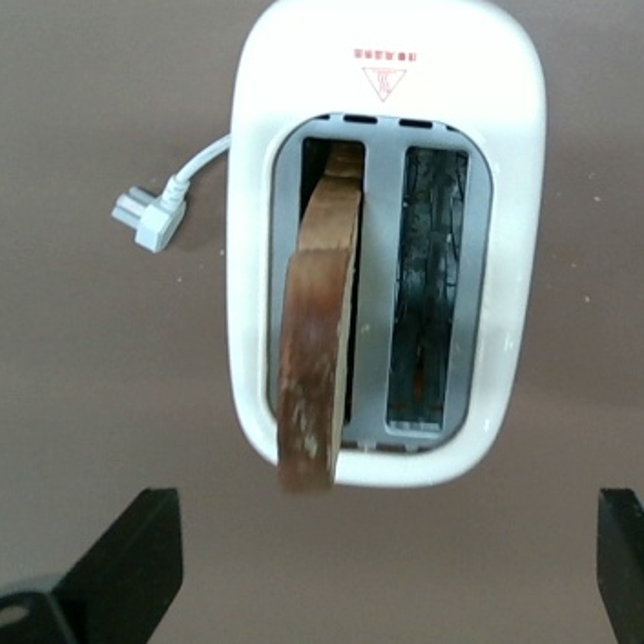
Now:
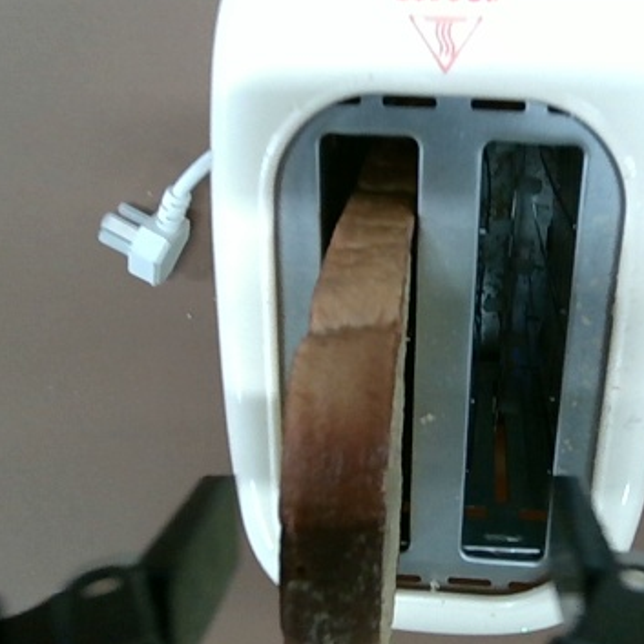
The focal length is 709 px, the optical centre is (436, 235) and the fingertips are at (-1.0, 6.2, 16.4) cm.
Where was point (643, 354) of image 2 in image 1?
[506, 292]
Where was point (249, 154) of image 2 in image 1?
[258, 147]
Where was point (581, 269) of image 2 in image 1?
[466, 233]
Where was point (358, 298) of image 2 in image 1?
[325, 233]
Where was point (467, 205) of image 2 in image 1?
[395, 186]
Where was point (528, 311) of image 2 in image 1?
[447, 279]
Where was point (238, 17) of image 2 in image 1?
[255, 61]
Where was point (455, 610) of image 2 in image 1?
[380, 465]
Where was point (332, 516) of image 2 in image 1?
[309, 346]
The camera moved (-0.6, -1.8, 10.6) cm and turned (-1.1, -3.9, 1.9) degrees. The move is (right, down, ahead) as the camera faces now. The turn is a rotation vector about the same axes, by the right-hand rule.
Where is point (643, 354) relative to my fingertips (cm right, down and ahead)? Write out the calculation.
In image 1: (506, 292)
Lens distortion: small
Without the rotation = (506, 292) rotated by (1.1, 3.9, -1.9) degrees = (557, 276)
Parallax in x = 557 - 643 = -86 px
Pixels from centre = 557 - 436 = 121 px
Depth = (focal length * move right - pixels from centre * move ahead) / parallax = (709 * (-0.6) - 121 * 10.6) / (-86) = (-425.4 - 1282.6) / (-86) = -1708 / (-86) = 19.9 cm
Right of the camera = (x - centre x) * depth / focal length = (643 - 436) * 19.9 / 709 = 5.8 cm
Down from the camera = (y - centre y) * depth / focal length = (354 - 235) * 19.9 / 709 = 3.3 cm
Offset = (right, down, depth) - fingertips = (5.8, 3.3, 19.9) - (-1.0, 6.2, 16.4) = (6.8, -2.9, 3.5) cm
Between the fingers? no
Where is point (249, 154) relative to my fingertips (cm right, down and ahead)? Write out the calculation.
In image 1: (258, 147)
Lens distortion: small
Without the rotation = (258, 147) rotated by (1.1, 3.9, -1.9) degrees = (305, 140)
Parallax in x = 305 - 249 = 56 px
Pixels from centre = 305 - 436 = -131 px
Depth = (focal length * move right - pixels from centre * move ahead) / parallax = (709 * (-0.6) - (-131) * 10.6) / 56 = (-425.4 - (-1388.6)) / 56 = 963.2 / 56 = 17.2 cm
Right of the camera = (x - centre x) * depth / focal length = (249 - 436) * 17.2 / 709 = -4.5 cm
Down from the camera = (y - centre y) * depth / focal length = (154 - 235) * 17.2 / 709 = -2.0 cm
Offset = (right, down, depth) - fingertips = (-4.5, -2.0, 17.2) - (-1.0, 6.2, 16.4) = (-3.5, -8.2, 0.8) cm
Between the fingers? no
